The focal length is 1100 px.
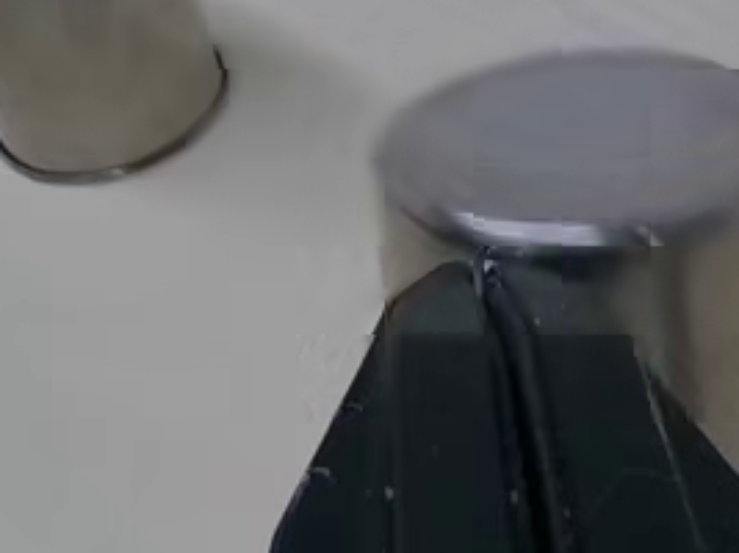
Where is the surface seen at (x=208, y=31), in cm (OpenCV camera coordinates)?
(-3.7, -5.7, 24.9)

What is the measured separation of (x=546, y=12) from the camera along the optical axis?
10.48 inches

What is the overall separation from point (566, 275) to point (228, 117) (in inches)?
6.10

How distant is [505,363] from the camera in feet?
0.251

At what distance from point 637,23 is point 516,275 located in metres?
0.184

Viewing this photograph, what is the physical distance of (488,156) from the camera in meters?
0.122

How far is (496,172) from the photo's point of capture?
0.118 m

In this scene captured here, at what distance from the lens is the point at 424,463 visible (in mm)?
68

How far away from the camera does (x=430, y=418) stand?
2.79 inches

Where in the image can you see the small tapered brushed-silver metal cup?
(607, 203)

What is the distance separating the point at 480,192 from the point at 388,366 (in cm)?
4.3

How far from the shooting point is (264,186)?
236mm

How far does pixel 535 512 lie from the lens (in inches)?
2.59

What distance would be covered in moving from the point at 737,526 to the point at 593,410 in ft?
0.036

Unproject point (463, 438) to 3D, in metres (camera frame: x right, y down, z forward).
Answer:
(0.006, 0.010, 0.069)
